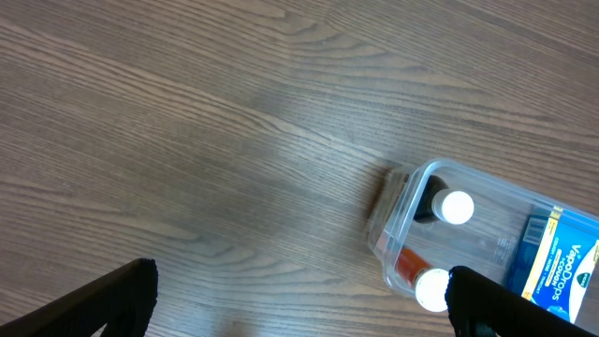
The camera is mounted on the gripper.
hmm, the dark white-capped bottle... left of my hand or right?
right

Find the distance between the dark white-capped bottle and the camera.
approximately 26.3 cm

